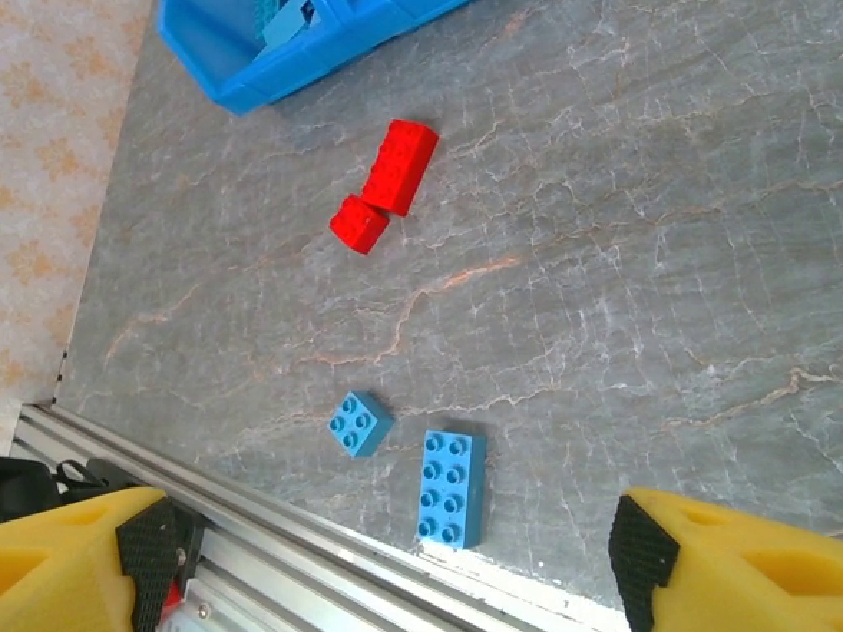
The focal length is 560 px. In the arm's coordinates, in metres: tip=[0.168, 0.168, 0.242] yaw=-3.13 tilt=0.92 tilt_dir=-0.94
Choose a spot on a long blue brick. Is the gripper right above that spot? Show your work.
Long blue brick: at (452, 489)
Going straight down, the gripper lands at: (679, 467)
Gap right in the image ≈ -0.117 m
Gap up in the image ≈ -0.013 m
Image right, in the arm's axes = (cos(yaw), sin(yaw)) = (cos(-3.13), sin(-3.13)) = (-1.000, -0.012)
Image up, in the arm's axes = (-sin(yaw), cos(yaw)) = (0.012, -1.000)
Move = gap right × image right + gap up × image up = -0.117 × (-1.000, -0.012) + (-0.013) × (0.012, -1.000) = (0.117, 0.014) m
Target = tip + move = (0.168, 0.168) + (0.117, 0.014) = (0.285, 0.182) m
Length of the move = √(0.117² + 0.014²) = 0.118 m
Lined up (within 0.02 m)? 0.118 ≥ 0.02, so no
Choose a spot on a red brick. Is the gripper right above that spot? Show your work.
Red brick: at (399, 168)
Going straight down, the gripper lands at: (679, 467)
Gap right in the image ≈ -0.150 m
Gap up in the image ≈ 0.200 m
Image right, in the arm's axes = (cos(yaw), sin(yaw)) = (cos(-3.13), sin(-3.13)) = (-1.000, -0.012)
Image up, in the arm's axes = (-sin(yaw), cos(yaw)) = (0.012, -1.000)
Move = gap right × image right + gap up × image up = -0.150 × (-1.000, -0.012) + 0.200 × (0.012, -1.000) = (0.152, -0.198) m
Target = tip + move = (0.168, 0.168) + (0.152, -0.198) = (0.320, -0.030) m
Length of the move = √(0.152² + (-0.198)²) = 0.250 m
Lined up (within 0.02 m)? 0.250 ≥ 0.02, so no
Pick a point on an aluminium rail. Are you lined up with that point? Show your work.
Aluminium rail: at (300, 566)
Going straight down, the gripper lands at: (679, 467)
Gap right in the image ≈ -0.257 m
Gap up in the image ≈ -0.072 m
Image right, in the arm's axes = (cos(yaw), sin(yaw)) = (cos(-3.13), sin(-3.13)) = (-1.000, -0.012)
Image up, in the arm's axes = (-sin(yaw), cos(yaw)) = (0.012, -1.000)
Move = gap right × image right + gap up × image up = -0.257 × (-1.000, -0.012) + (-0.072) × (0.012, -1.000) = (0.256, 0.075) m
Target = tip + move = (0.168, 0.168) + (0.256, 0.075) = (0.424, 0.243) m
Length of the move = √(0.256² + 0.075²) = 0.267 m
Lined up (within 0.02 m)? 0.267 ≥ 0.02, so no
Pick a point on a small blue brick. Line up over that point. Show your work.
Small blue brick: at (359, 422)
Going straight down, the gripper lands at: (679, 467)
Gap right in the image ≈ -0.186 m
Gap up in the image ≈ 0.027 m
Image right, in the arm's axes = (cos(yaw), sin(yaw)) = (cos(-3.13), sin(-3.13)) = (-1.000, -0.012)
Image up, in the arm's axes = (-sin(yaw), cos(yaw)) = (0.012, -1.000)
Move = gap right × image right + gap up × image up = -0.186 × (-1.000, -0.012) + 0.027 × (0.012, -1.000) = (0.186, -0.025) m
Target = tip + move = (0.168, 0.168) + (0.186, -0.025) = (0.354, 0.143) m
Length of the move = √(0.186² + (-0.025)²) = 0.188 m
Already lined up (within 0.02 m)? 0.188 ≥ 0.02, so no
